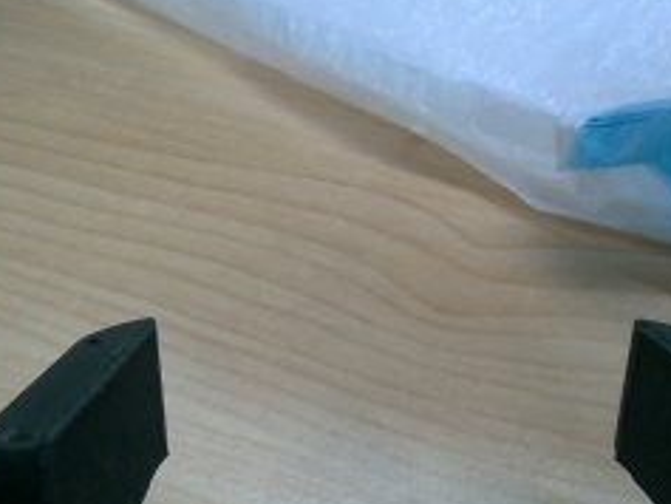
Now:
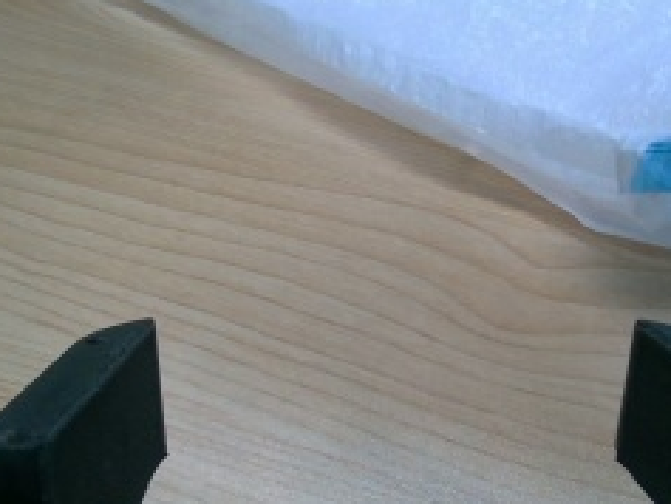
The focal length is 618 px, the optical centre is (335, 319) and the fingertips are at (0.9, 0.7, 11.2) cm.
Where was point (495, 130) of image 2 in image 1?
[437, 108]
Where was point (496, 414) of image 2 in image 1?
[429, 399]
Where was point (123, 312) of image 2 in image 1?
[55, 299]
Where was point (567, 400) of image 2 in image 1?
[501, 384]
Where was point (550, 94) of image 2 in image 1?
[501, 72]
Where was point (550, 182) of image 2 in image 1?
[495, 161]
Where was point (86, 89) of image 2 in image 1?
[30, 68]
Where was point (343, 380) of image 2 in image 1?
[275, 366]
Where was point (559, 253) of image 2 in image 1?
[501, 233]
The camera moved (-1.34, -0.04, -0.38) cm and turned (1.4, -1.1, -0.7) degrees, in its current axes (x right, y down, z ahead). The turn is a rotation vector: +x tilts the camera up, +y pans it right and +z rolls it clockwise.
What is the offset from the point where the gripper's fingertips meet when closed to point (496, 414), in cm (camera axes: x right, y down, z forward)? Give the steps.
Match in image 1: (429, 399)
Lens distortion: small
Without the rotation = (429, 399) rotated by (-1.4, 1.1, 0.7) degrees = (440, 416)
Shift in x = 440 - 496 = -56 px
Pixels from centre = 440 - 335 = 105 px
Depth = (focal length * move right - pixels from centre * move ahead) / shift = (618 * (-1.34) - 105 * (-0.38)) / (-56) = (-828.12 - (-39.9)) / (-56) = -788.22 / (-56) = 14.1 cm
Right of the camera = (x - centre x) * depth / focal length = (496 - 335) * 14.1 / 618 = 3.7 cm
Down from the camera = (y - centre y) * depth / focal length = (414 - 319) * 14.1 / 618 = 2.2 cm
Offset = (right, down, depth) - fingertips = (3.7, 2.2, 14.1) - (0.9, 0.7, 11.2) = (2.8, 1.5, 2.9) cm
Between the fingers? no
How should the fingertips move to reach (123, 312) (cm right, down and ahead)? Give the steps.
Match in image 1: (55, 299)
Lens distortion: small
Without the rotation = (55, 299) rotated by (-1.4, 1.1, 0.7) degrees = (69, 311)
Shift in x = 69 - 123 = -54 px
Pixels from centre = 69 - 335 = -266 px
Depth = (focal length * move right - pixels from centre * move ahead) / shift = (618 * (-1.34) - (-266) * (-0.38)) / (-54) = (-828.12 - 101.08) / (-54) = -929.2 / (-54) = 17.2 cm
Right of the camera = (x - centre x) * depth / focal length = (123 - 335) * 17.2 / 618 = -5.9 cm
Down from the camera = (y - centre y) * depth / focal length = (312 - 319) * 17.2 / 618 = -0.2 cm
Offset = (right, down, depth) - fingertips = (-5.9, -0.2, 17.2) - (0.9, 0.7, 11.2) = (-6.8, -0.9, 6.0) cm
Between the fingers? no
